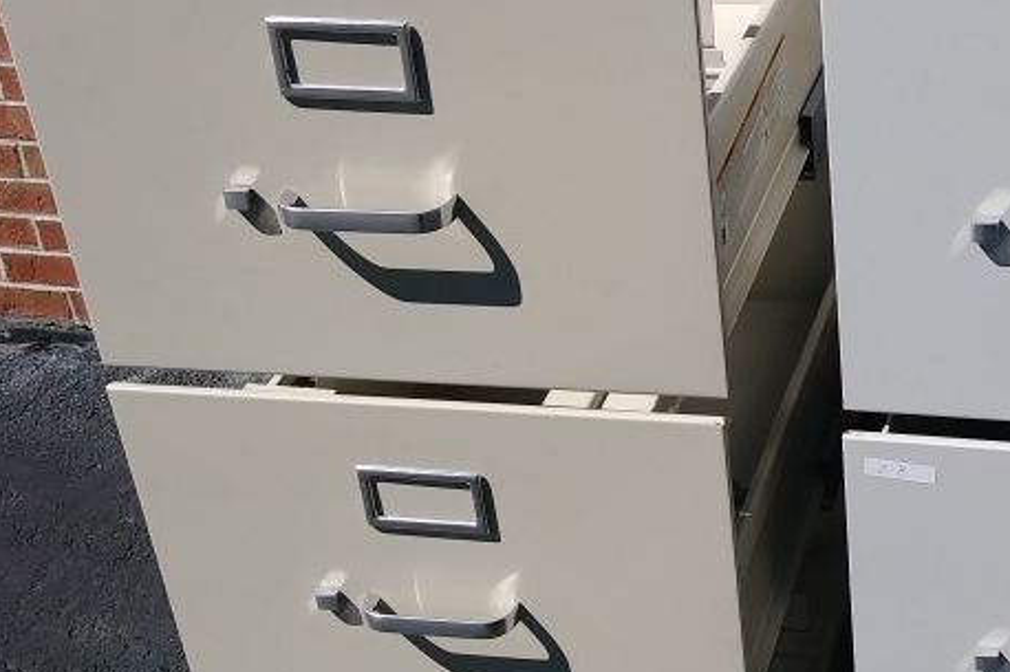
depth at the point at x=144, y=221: 7 feet
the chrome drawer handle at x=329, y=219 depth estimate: 7 feet
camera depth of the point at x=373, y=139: 7 feet
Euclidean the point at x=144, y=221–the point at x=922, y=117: 2 feet
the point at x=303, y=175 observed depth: 7 feet
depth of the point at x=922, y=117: 7 feet
